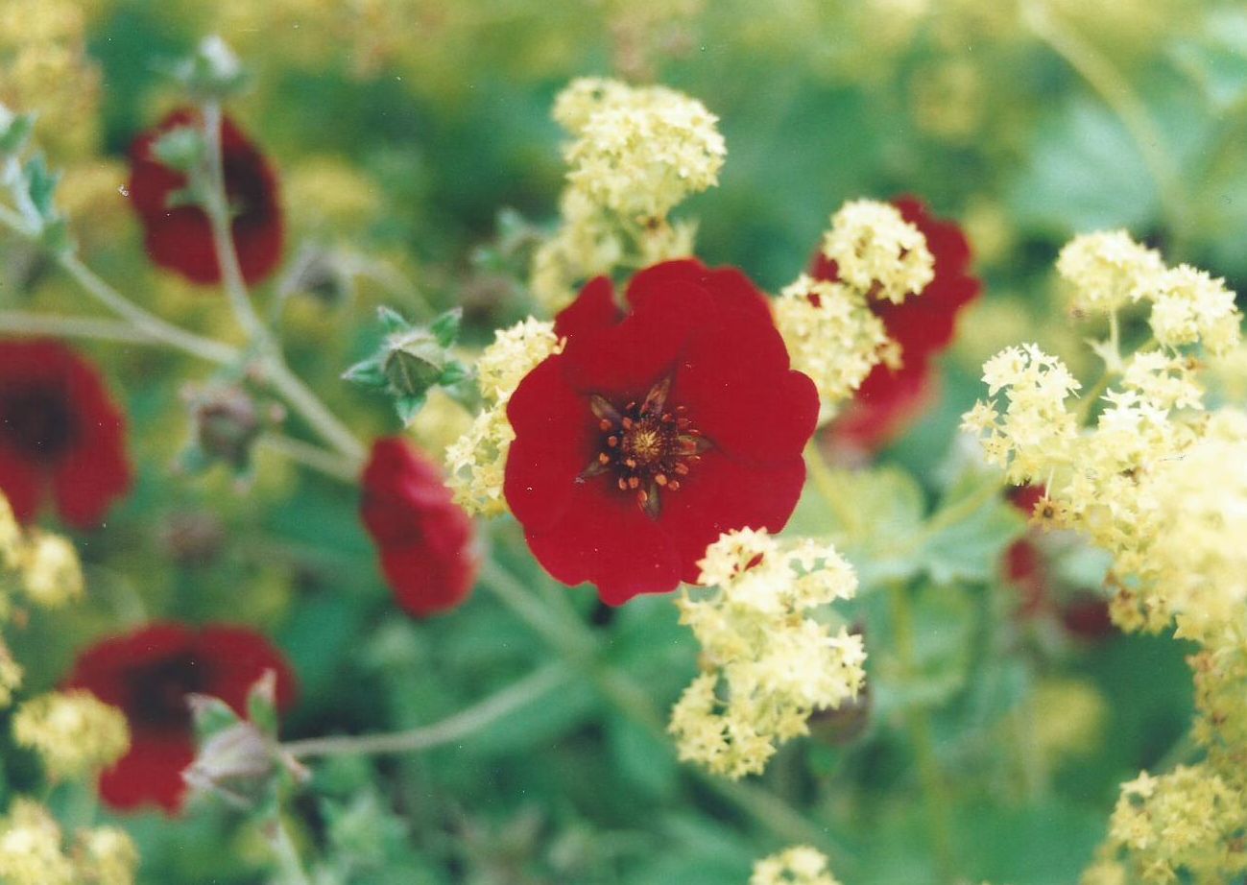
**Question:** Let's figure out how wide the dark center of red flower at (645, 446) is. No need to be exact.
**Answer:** approximately 12mm

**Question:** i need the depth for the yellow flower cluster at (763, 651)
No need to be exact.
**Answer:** approximately 156mm

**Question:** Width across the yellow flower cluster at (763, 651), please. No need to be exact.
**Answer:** approximately 17mm

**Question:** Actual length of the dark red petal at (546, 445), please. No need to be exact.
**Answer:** approximately 16mm

